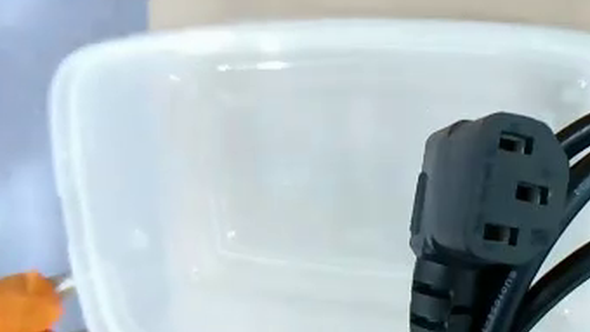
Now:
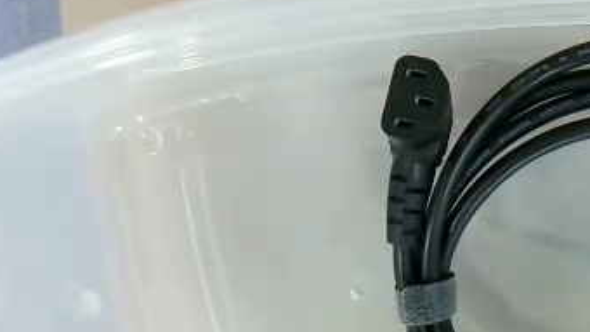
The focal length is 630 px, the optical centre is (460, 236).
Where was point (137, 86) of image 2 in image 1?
[188, 58]
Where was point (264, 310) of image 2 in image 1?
[238, 191]
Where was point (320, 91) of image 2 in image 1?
[280, 72]
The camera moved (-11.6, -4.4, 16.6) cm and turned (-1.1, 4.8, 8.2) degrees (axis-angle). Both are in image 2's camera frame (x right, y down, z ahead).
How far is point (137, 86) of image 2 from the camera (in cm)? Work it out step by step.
In image 1: (188, 58)
Lens distortion: too large to triangulate
Depth by eye ≈ 20.7 cm
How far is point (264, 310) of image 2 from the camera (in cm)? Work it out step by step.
In image 1: (238, 191)
Lens distortion: too large to triangulate
Depth by eye ≈ 24.5 cm
